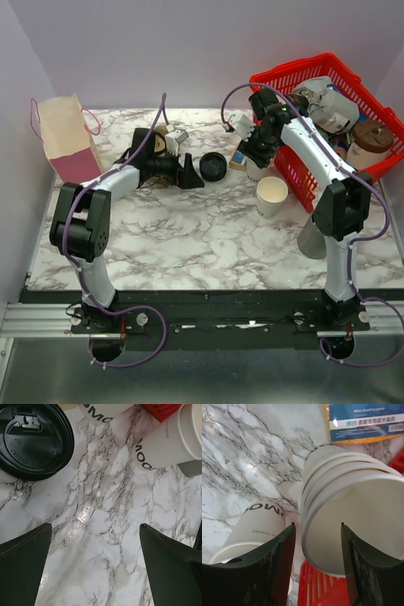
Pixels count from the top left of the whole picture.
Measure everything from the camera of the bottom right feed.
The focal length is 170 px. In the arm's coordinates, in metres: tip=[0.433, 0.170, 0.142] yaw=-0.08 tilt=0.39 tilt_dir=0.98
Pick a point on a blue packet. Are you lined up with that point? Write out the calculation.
Blue packet: at (370, 420)
Spot straight below the gripper: (318, 527)
Error right in the picture ≈ 0.079 m
Error up in the picture ≈ 0.080 m
Picture right, in the arm's axes = (cos(yaw), sin(yaw)) = (cos(-0.08), sin(-0.08)) = (0.997, -0.080)
Picture up, in the arm's axes = (-sin(yaw), cos(yaw)) = (0.080, 0.997)
Move = error right × picture right + error up × picture up = 0.079 × (0.997, -0.080) + 0.080 × (0.080, 0.997) = (0.085, 0.073) m
Goal = tip + move = (0.433, 0.170) + (0.085, 0.073) = (0.518, 0.243) m
Distance to move = √(0.085² + 0.073²) = 0.112 m
Lined up (within 0.02 m)? 0.112 ≥ 0.02, so no
